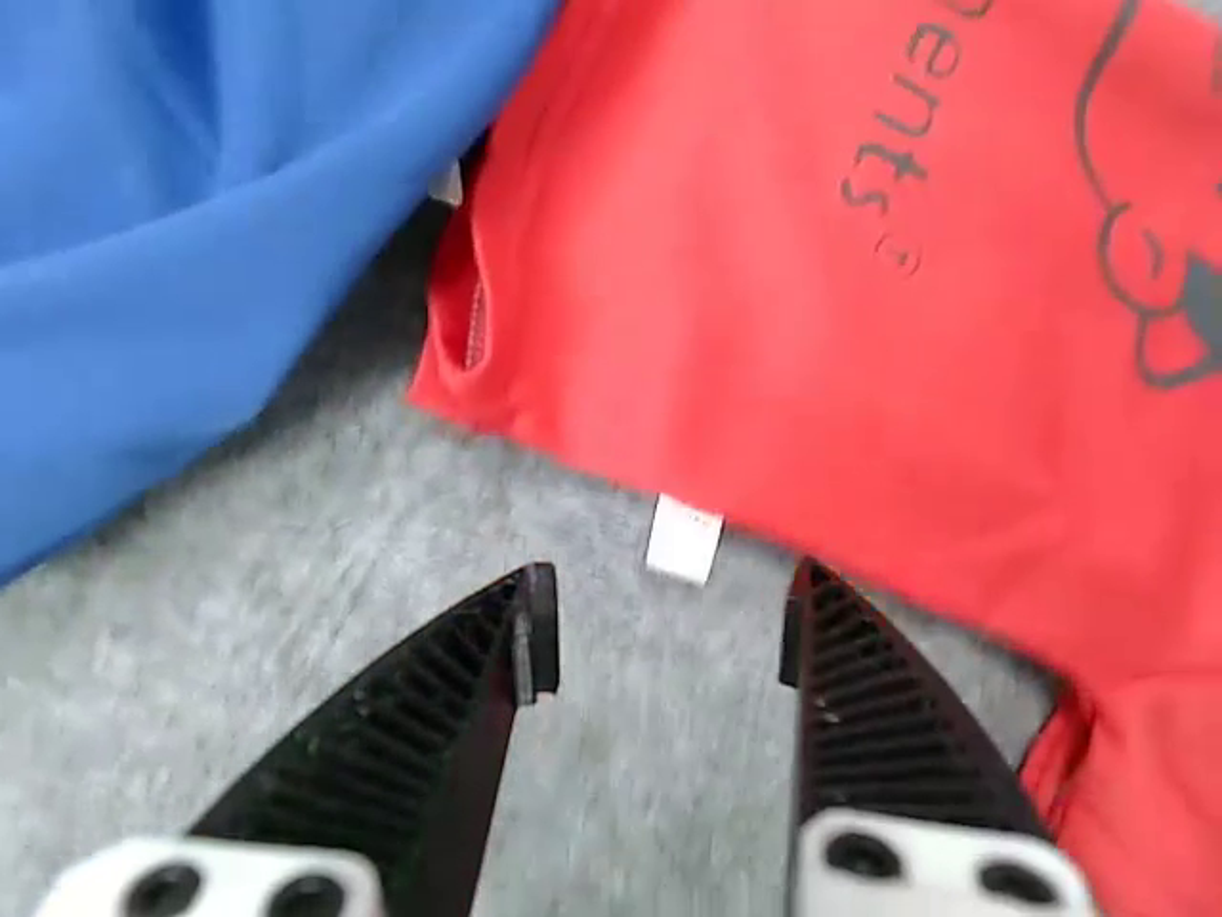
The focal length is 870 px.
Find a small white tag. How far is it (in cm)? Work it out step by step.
Location: (684, 535)
Endpoints: (651, 531), (715, 550)
Apparent size = √((715 - 651)² + (550 - 531)²) = 67 px
True size ≈ 1.6 cm
Depth = focal length × true size / apparent size = 870 × 1.6 / 67 = 20.8 cm
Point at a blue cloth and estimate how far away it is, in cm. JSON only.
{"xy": [214, 157], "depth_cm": 14.8}
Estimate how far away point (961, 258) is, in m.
0.187
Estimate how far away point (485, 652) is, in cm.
11.6
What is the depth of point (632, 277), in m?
0.183
